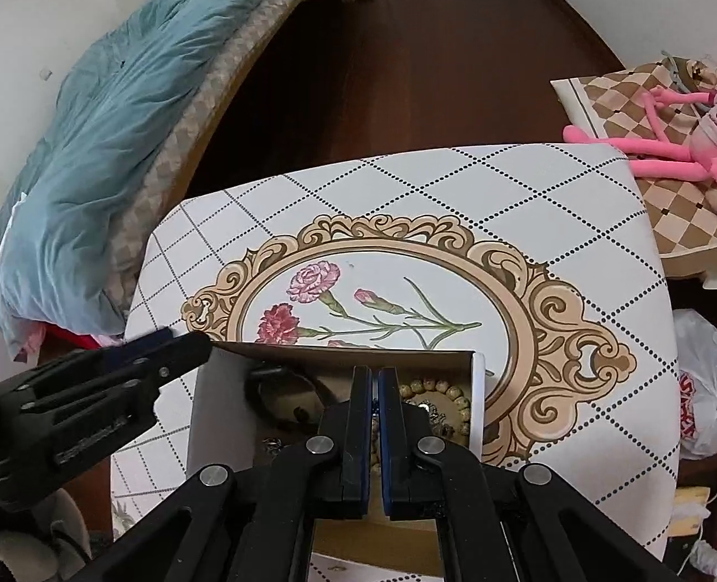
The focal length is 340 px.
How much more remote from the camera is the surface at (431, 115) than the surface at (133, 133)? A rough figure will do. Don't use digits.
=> four hundred seventy-three millimetres
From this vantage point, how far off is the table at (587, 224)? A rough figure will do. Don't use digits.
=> two hundred twenty-five millimetres
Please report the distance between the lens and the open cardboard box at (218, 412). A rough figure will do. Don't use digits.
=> two hundred twenty-two millimetres
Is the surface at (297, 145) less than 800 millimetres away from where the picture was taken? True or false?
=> false
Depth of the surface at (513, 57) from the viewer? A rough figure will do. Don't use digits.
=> nine hundred twenty-six millimetres
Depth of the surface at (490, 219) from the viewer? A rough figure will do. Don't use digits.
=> two hundred fifty-seven millimetres
